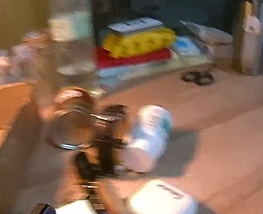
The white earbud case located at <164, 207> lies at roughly 19.3 centimeters from the camera.
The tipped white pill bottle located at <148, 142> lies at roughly 24.7 centimeters from the camera.
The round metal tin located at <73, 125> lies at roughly 29.1 centimeters from the camera.
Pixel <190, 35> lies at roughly 59.7 centimeters from the camera.
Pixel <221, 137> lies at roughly 30.2 centimeters from the camera.
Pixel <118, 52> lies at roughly 47.3 centimeters from the camera.
